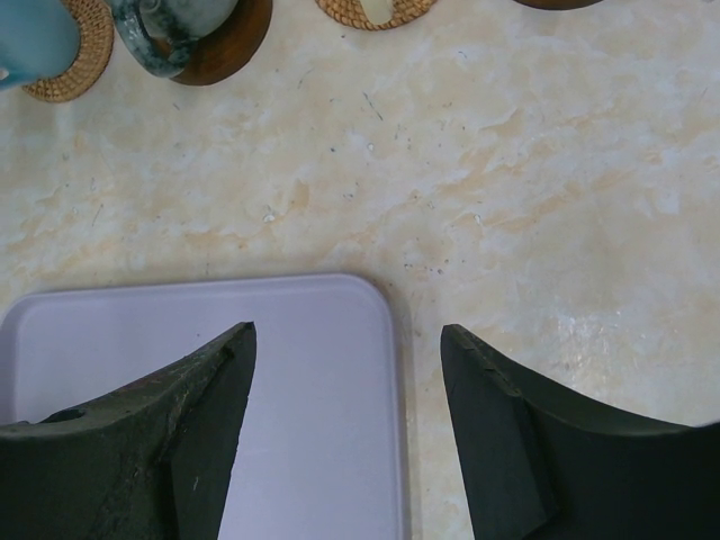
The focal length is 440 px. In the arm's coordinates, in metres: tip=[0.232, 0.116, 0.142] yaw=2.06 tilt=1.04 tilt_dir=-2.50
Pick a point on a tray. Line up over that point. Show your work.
Tray: at (318, 467)
Going straight down, the gripper lands at: (406, 336)
Error right in the image ~ -0.057 m
Error up in the image ~ -0.081 m
Image right, in the arm's axes = (cos(yaw), sin(yaw)) = (cos(2.06), sin(2.06)) = (-0.470, 0.883)
Image up, in the arm's axes = (-sin(yaw), cos(yaw)) = (-0.883, -0.470)
Move = error right * image right + error up * image up = -0.057 * (-0.470, 0.883) + (-0.081) * (-0.883, -0.470) = (0.098, -0.012) m
New position = tip + move = (0.232, 0.116) + (0.098, -0.012) = (0.330, 0.104) m
Length of the move = sqrt(0.098**2 + (-0.012)**2) = 0.099 m
Already lined up (within 0.02 m)? 0.099 >= 0.02, so no
